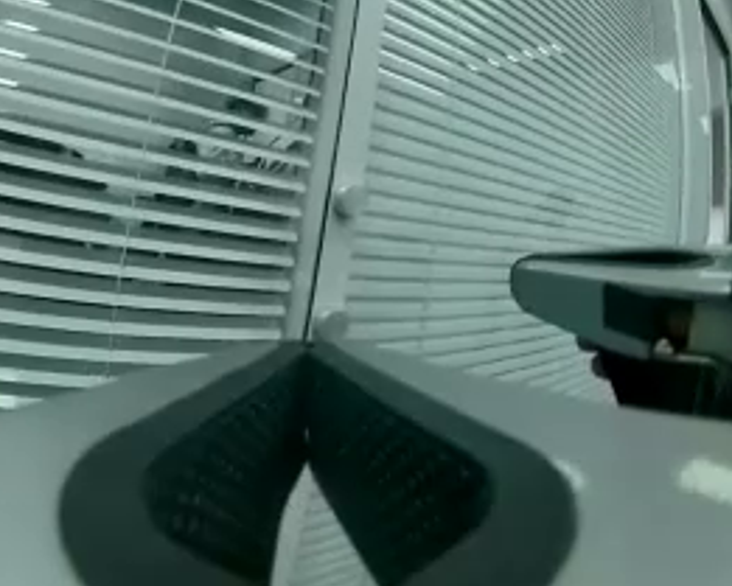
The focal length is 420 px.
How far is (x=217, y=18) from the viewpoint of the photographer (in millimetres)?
272

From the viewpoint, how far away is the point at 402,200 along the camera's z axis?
435 mm

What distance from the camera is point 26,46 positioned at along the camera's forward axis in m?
0.197

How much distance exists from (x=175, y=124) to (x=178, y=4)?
98 millimetres

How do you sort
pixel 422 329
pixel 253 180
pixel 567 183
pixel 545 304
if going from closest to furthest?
pixel 545 304
pixel 253 180
pixel 422 329
pixel 567 183

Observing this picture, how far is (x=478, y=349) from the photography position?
1.857ft

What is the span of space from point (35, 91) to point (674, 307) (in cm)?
37.0

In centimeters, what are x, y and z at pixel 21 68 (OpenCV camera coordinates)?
(-23.2, -13.3, 19.9)

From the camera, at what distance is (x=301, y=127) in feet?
1.137

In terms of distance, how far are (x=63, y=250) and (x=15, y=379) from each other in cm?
10.1

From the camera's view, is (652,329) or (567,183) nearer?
(652,329)

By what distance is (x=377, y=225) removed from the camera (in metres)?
0.422

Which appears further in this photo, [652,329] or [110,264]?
[110,264]

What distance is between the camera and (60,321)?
0.265m

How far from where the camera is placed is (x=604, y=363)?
210 mm

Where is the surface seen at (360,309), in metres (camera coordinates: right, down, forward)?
(-0.005, 0.017, 0.434)

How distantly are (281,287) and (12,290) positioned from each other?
0.210 meters

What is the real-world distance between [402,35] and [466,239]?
0.250 m

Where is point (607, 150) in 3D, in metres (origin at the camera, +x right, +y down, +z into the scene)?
(0.451, -0.234, 0.708)

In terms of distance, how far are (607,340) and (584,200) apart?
1.966 feet

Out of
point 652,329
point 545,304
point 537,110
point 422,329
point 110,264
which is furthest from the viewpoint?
point 537,110

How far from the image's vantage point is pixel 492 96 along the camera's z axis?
1.612ft

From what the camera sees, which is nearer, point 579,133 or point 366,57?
point 366,57
